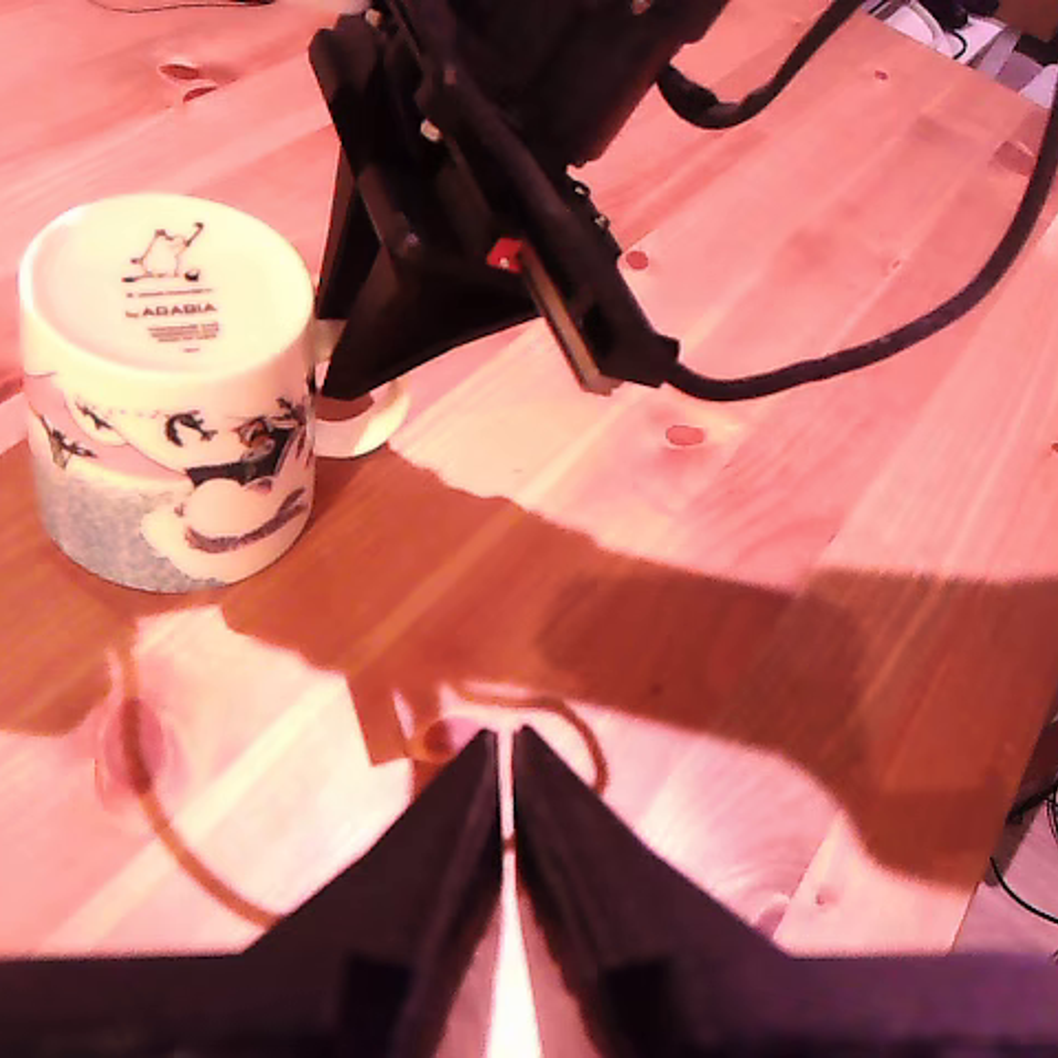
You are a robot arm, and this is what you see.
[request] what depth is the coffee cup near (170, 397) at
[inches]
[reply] 9.4 in
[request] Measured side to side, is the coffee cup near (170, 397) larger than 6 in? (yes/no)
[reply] no
